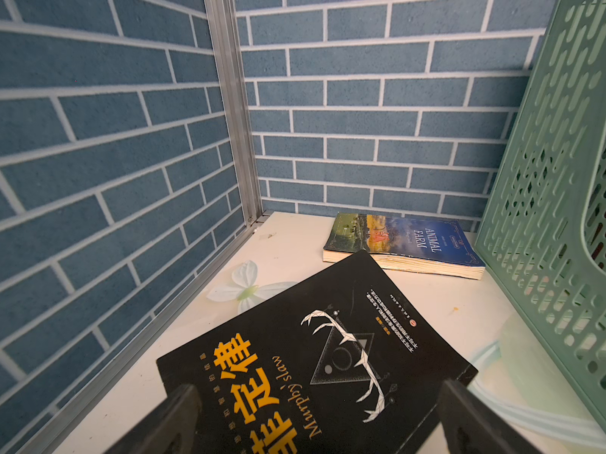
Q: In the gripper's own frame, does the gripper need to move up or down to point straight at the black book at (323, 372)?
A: down
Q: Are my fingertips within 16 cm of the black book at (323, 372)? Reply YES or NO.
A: YES
